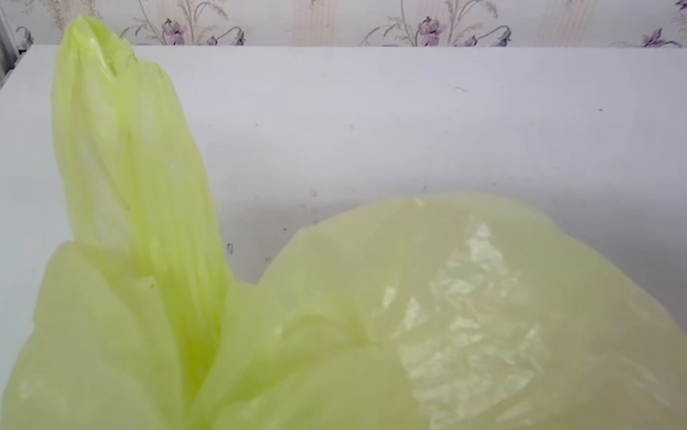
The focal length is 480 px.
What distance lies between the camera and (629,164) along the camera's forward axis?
360mm

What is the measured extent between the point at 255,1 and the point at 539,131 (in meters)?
0.241

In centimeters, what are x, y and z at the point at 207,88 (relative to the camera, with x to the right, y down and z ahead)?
(-11.2, -9.7, 38.7)

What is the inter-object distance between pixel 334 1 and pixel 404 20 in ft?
0.208

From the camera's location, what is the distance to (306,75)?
0.407 m

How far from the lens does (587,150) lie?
0.365m

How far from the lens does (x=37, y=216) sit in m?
0.285

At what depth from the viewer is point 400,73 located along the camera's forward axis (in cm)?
41.5

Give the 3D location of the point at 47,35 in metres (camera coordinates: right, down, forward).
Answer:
(-0.278, -0.160, 0.414)

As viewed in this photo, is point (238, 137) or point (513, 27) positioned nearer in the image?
point (238, 137)

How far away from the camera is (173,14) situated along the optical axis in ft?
1.363

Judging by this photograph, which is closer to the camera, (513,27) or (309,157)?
(309,157)

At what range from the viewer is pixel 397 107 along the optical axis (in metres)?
0.385

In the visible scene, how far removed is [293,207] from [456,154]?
118 millimetres

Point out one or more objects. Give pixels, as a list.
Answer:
- yellow-green bag [295, 407]

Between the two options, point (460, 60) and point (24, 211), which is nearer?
point (24, 211)

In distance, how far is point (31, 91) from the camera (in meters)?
0.371

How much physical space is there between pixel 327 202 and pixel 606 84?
0.786 feet
